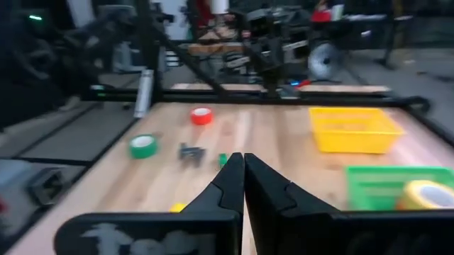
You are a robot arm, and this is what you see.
Suppose a straight sweep across the picture passes the yellow tape roll seen at <428, 195> and then the orange-red tape roll seen at <201, 113>. Does it end on the left or right side? Answer: left
Which way, left or right in the image, would the orange-red tape roll seen at <201, 113> be shoved if the yellow tape roll seen at <428, 195> were pushed straight into it? Answer: left
With y growing downward, would a filter keeping objects whose y is smaller than the y of the green roll seen at <144, 142> keep the yellow tape roll seen at <428, 195>? Answer: no
If a fog effect that thickens with distance were added to this image, which of the green roll seen at <144, 142> or the yellow tape roll seen at <428, 195> would stay more clearly visible? Answer: the yellow tape roll
If a hand at the photo's centre reaches for the green roll seen at <144, 142>, does it go right or left? Answer: left
If the image were mistakenly rotated a full 360 degrees, which side of centre would the green roll seen at <144, 142> land on, left or right? Answer: left
